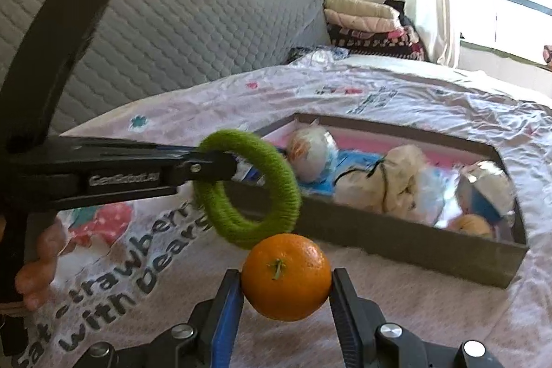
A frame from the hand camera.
| the small orange at pixel (286, 273) breadth | 35 millimeters |
| sensor-to-small orange at pixel (286, 273) distance | 104 millimeters |
| the small orange at pixel (286, 273) ↔ the shallow grey cardboard tray at pixel (482, 261) distance | 144 millimeters |
